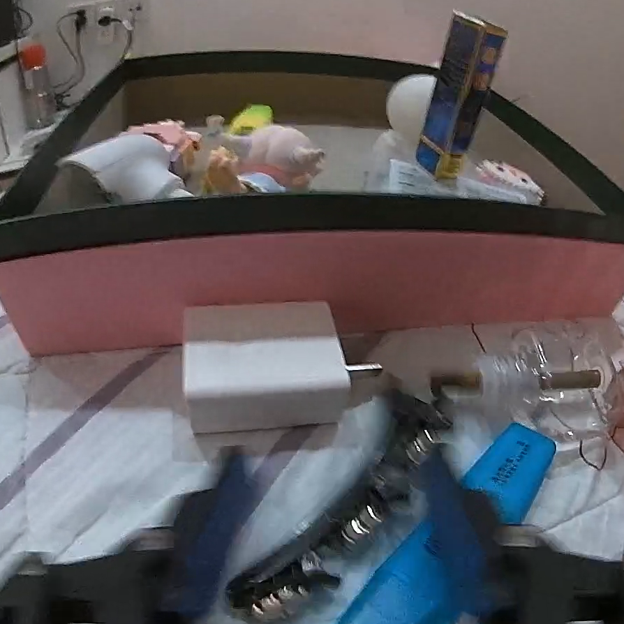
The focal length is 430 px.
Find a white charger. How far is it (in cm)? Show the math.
Location: (264, 366)
Opposite edges: (182, 372), (344, 360)
Span in the image = √((344 − 182)² + (372 − 360)²) = 162 px
Real span ≈ 4.8 cm
Depth = focal length × real span ÷ span in the image = 430 × 4.8 ÷ 162 = 12.7 cm
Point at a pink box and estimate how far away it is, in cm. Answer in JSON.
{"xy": [313, 289], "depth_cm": 14.2}
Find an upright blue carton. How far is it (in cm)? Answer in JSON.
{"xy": [463, 95], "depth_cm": 15.2}
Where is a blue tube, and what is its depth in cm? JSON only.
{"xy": [410, 577], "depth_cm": 9.4}
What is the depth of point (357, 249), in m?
0.134
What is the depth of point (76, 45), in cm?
84.7
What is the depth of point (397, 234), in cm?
13.2
